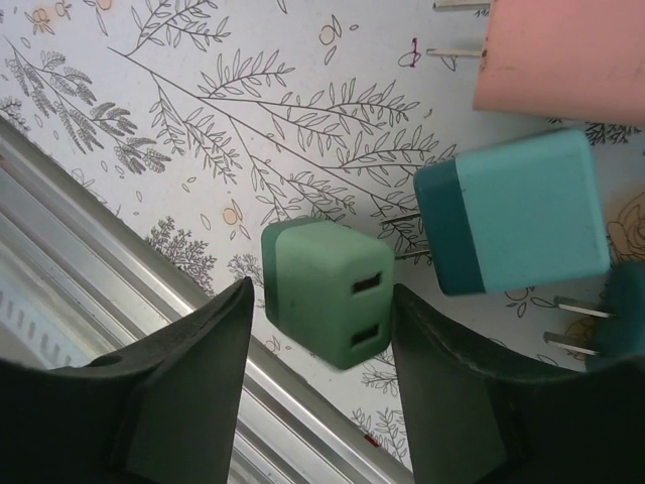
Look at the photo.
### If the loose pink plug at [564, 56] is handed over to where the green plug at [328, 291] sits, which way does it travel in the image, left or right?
left

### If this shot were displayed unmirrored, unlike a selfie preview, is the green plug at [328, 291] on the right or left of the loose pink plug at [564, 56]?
left

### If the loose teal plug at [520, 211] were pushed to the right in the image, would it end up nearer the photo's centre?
no

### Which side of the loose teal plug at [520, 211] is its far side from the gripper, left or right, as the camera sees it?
right

